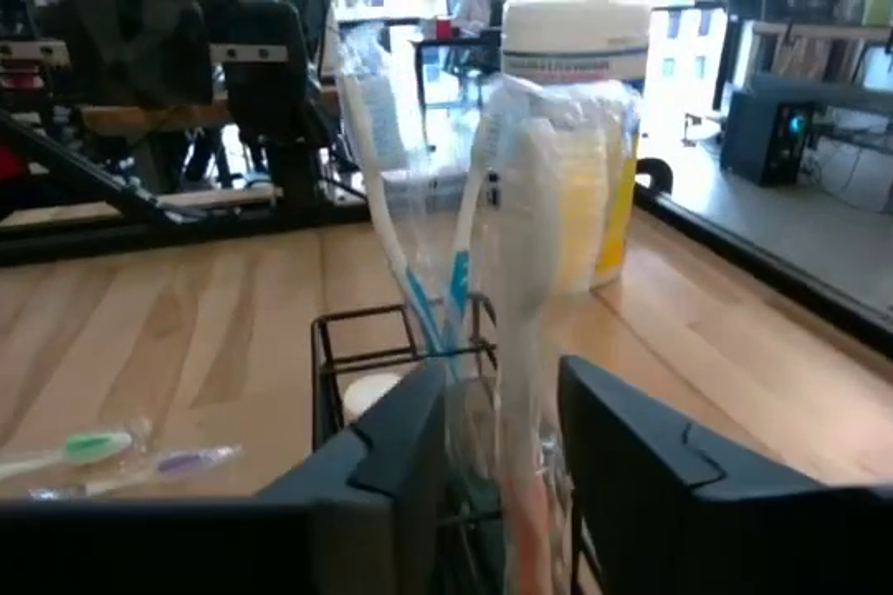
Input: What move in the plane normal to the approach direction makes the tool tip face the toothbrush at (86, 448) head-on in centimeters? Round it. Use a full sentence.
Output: Centering the claw on the toothbrush at (86, 448) means moving it 21 centimeters left and 13 centimeters down.
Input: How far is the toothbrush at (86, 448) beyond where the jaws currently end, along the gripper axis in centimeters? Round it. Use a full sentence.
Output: The gripper's remaining advance to be level with the toothbrush at (86, 448) is 15 centimeters.
